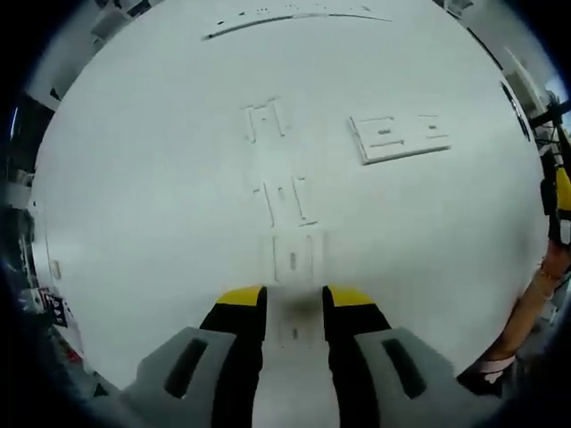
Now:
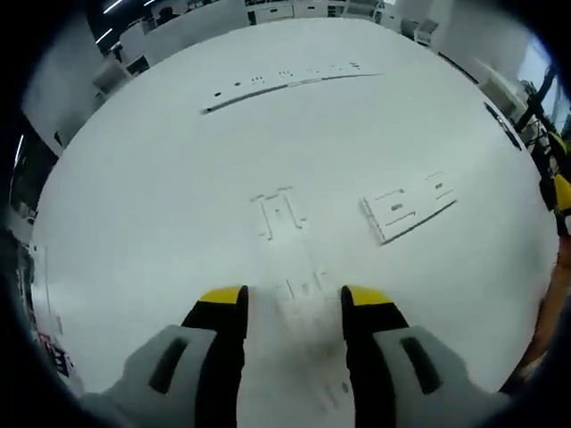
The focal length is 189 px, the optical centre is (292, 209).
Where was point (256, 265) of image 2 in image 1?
[248, 174]
